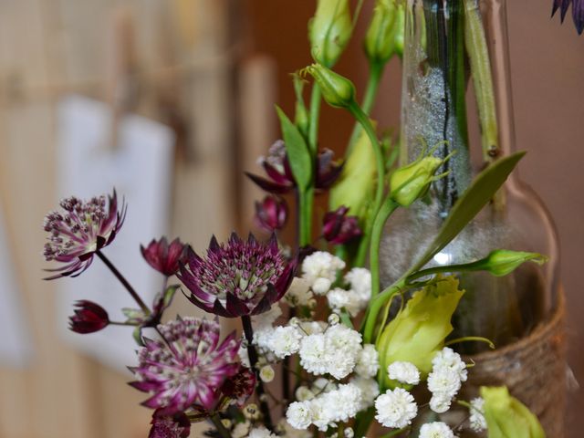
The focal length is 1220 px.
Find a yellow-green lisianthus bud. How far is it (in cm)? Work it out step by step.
Location: (420, 328)
Edges: (380, 384), (455, 278)
Size in pixels = sqrt((455 - 380)**2 + (384 - 278)**2) = 130 px
True size ~ 4.1 cm
Distance = focal length * true size / size in pixels = 1220 * 4.1 / 130 = 38.5 cm
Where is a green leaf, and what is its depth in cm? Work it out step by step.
Location: (471, 204)
Edges: (411, 272), (520, 151)
Size in pixels = sqrt((520 - 411)**2 + (272 - 151)**2) = 163 px
True size ~ 4.6 cm
Distance = focal length * true size / size in pixels = 1220 * 4.6 / 163 = 34.4 cm
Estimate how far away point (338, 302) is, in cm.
39.6
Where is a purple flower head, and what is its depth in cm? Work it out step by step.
Location: (237, 276)
Edges: (183, 283), (295, 269)
Size in pixels = sqrt((295 - 183)**2 + (283 - 269)**2) = 113 px
True size ~ 3.2 cm
Distance = focal length * true size / size in pixels = 1220 * 3.2 / 113 = 34.5 cm
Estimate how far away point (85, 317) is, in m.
0.40
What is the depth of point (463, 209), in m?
0.35
